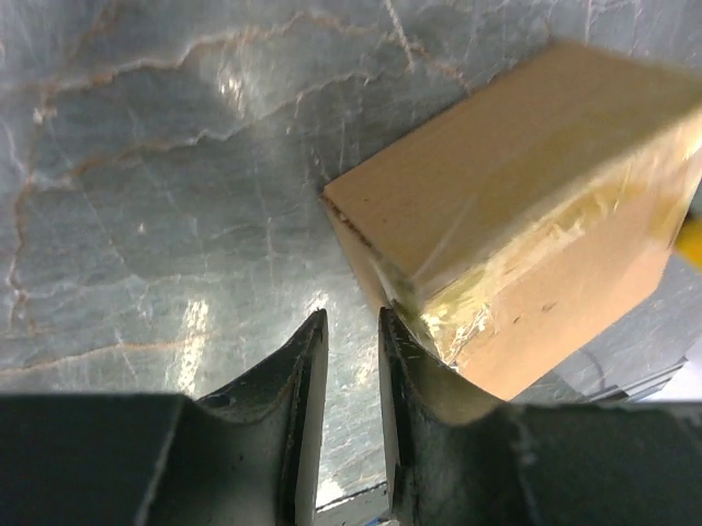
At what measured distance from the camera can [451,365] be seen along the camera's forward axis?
0.132 metres

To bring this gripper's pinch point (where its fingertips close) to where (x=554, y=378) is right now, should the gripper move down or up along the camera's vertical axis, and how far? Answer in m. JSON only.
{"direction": "down", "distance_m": 0.088}

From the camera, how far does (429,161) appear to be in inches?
5.35

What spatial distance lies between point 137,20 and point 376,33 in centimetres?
6.3

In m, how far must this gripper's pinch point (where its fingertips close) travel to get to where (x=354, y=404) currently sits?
0.112

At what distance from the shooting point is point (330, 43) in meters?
0.119

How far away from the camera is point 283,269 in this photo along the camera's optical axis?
6.25 inches

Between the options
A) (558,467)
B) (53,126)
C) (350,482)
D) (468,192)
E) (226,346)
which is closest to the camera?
(558,467)

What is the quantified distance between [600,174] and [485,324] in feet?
0.170

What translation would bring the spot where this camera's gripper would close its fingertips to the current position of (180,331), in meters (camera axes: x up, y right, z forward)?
(-0.005, -0.061, 0.003)

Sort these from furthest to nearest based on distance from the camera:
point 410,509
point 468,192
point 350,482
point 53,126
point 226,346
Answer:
point 350,482 → point 226,346 → point 468,192 → point 53,126 → point 410,509

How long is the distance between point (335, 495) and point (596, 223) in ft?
0.887

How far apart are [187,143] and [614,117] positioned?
0.396ft

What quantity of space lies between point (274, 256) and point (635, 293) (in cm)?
14.7

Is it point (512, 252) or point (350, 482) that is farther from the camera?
point (350, 482)

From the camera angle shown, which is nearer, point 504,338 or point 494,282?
point 494,282

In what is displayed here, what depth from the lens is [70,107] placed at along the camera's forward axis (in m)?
0.098

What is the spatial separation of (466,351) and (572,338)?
65 mm

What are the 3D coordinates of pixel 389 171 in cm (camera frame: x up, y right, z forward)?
(3.0, 1.0, 13.9)

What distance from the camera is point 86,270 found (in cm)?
12.2

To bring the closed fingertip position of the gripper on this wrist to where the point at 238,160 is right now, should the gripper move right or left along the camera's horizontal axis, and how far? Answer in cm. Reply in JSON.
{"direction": "left", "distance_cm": 3.3}

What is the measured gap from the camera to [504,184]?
0.119 metres

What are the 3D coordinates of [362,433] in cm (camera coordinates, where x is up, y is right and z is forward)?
(-10.6, 0.3, 26.9)

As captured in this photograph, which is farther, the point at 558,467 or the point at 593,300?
the point at 593,300

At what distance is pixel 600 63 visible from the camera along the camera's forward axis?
0.141m

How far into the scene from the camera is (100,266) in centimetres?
12.4

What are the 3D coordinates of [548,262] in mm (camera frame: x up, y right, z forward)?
(0, 56, 125)
